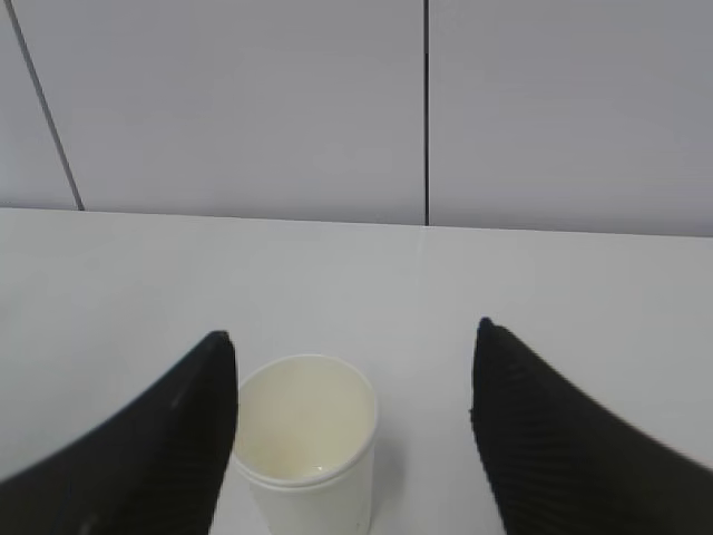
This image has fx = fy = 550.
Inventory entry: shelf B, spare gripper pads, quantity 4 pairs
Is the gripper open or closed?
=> It is open.
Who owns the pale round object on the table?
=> I can't tell who owns it from the photo.
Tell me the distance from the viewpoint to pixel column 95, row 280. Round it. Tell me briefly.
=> Approximately 51 cm.
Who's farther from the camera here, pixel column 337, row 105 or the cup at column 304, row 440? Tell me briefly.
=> Pixel column 337, row 105.
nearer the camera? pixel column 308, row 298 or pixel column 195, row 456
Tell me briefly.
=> Going with pixel column 195, row 456.
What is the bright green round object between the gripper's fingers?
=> The round object there isn't bright green; it is a cream-white, cup-like object.
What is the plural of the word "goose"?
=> The plural of "goose" is "geese".
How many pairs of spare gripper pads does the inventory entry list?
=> The entry lists 4 pairs of spare gripper pads.
